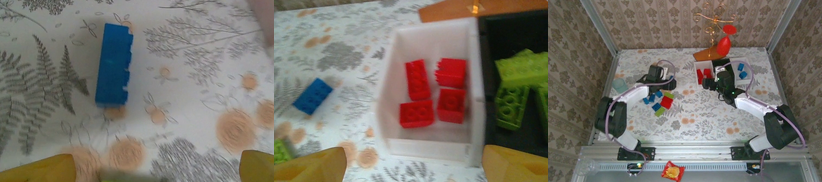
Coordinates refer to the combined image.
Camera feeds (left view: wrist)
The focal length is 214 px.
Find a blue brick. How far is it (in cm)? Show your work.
Position in the image: (114, 65)
Edge pixels: (110, 107), (119, 25)
Span in the image = sqrt((119 - 110)**2 + (107 - 25)**2) = 82 px
Real span ~ 6.5 cm
Distance from the camera = focal length * real span / span in the image = 214 * 6.5 / 82 = 17.0 cm
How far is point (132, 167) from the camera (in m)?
0.177
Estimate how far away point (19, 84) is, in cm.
17.3
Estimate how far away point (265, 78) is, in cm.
22.4
